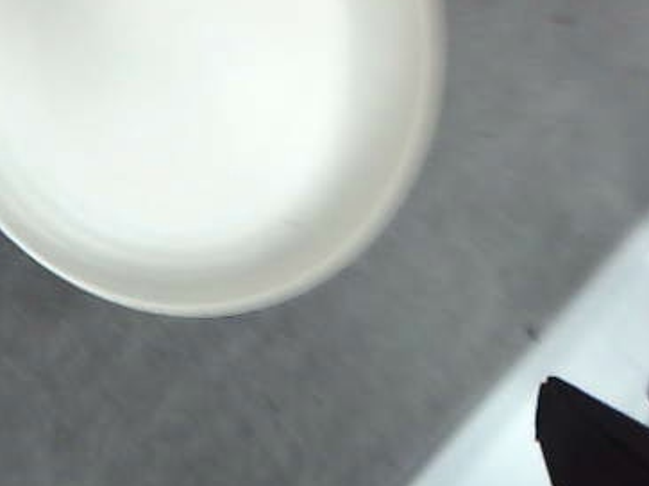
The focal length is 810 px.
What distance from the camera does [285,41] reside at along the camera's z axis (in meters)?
0.345

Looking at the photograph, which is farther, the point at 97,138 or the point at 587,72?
the point at 587,72

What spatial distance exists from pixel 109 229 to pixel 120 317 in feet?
0.127

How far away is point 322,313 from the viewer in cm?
37.7

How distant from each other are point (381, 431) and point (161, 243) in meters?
0.149

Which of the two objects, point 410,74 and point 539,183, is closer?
point 410,74

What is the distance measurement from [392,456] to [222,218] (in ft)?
0.495

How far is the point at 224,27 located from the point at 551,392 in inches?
9.71

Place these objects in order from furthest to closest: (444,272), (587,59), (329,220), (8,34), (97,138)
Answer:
(587,59) → (444,272) → (329,220) → (97,138) → (8,34)

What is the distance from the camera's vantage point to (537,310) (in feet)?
1.450

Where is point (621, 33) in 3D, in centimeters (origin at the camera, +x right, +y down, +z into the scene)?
(15.9, -11.4, 45.5)

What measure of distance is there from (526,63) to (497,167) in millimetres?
55

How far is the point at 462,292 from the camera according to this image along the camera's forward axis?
0.416m

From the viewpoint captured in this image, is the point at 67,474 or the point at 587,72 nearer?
the point at 67,474

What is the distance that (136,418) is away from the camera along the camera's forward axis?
335 millimetres

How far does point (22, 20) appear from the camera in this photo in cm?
28.5

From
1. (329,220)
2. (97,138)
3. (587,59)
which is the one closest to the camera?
(97,138)

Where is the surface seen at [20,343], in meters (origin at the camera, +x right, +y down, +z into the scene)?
(-0.117, 0.039, 0.306)

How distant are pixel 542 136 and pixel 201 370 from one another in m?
0.216

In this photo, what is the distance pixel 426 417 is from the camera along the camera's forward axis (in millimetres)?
411

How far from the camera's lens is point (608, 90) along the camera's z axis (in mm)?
454

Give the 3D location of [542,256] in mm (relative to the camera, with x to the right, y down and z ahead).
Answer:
(113, 7, 441)

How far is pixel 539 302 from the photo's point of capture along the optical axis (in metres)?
0.442
